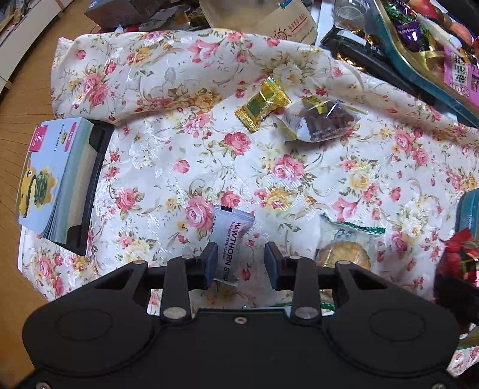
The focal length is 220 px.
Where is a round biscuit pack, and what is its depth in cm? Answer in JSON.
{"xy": [344, 248], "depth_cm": 16.4}
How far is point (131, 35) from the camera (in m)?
0.17
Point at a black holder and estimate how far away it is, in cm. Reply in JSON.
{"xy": [93, 184], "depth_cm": 20.5}
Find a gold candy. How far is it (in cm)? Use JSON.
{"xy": [263, 103], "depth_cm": 19.2}
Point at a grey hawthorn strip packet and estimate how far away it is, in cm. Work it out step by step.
Position in the image: (232, 242)
Opposite edges: (218, 279), (235, 209)
Apparent size = √((235 − 218)² + (279 − 209)²) = 72 px
Actual size ≈ 6.2 cm
Distance from the camera = focal length × actual size ÷ apparent size = 220 × 6.2 ÷ 72 = 18.9 cm
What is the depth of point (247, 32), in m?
0.17
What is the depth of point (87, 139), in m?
0.19
